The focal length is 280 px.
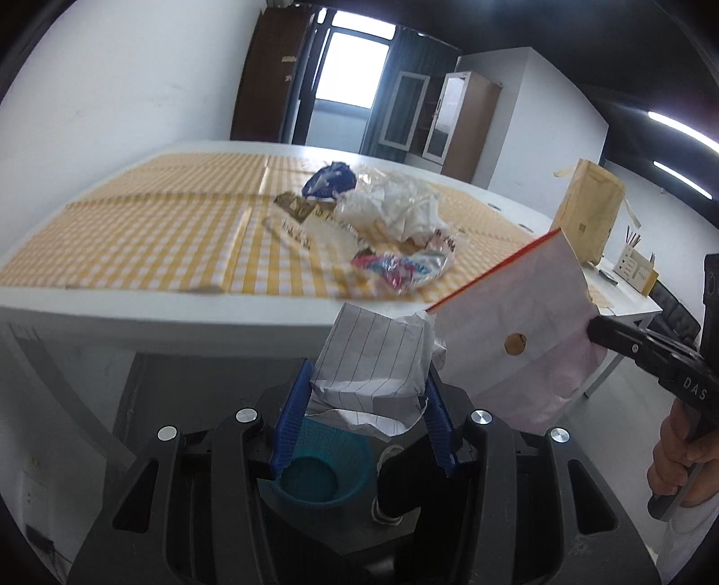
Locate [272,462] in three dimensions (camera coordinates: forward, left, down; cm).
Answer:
(6.3, 2.5, 4.4)

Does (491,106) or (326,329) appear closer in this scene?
(326,329)

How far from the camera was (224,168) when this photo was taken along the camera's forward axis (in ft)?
1.84

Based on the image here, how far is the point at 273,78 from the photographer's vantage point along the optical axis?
1.72m

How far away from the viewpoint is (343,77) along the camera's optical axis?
276.9 cm

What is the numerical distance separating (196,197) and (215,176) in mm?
164

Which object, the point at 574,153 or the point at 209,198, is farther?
the point at 574,153

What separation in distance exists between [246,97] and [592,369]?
105.79 inches

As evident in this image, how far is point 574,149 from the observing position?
2.17m

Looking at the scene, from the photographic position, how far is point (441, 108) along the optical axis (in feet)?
7.89

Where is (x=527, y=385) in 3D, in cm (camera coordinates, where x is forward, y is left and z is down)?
(15.5, -11.0, 5.8)

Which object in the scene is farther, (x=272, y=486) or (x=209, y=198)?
(x=272, y=486)

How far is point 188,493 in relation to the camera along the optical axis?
0.167 ft

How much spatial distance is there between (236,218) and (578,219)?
3.114ft

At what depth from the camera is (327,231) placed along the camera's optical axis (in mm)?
291

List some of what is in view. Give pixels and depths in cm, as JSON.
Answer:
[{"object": "crumpled lined paper", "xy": [373, 360], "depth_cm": 10.9}, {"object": "teal bin", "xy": [315, 477], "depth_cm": 72.4}]

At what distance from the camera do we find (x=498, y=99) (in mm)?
2038

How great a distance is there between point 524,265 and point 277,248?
0.801 feet
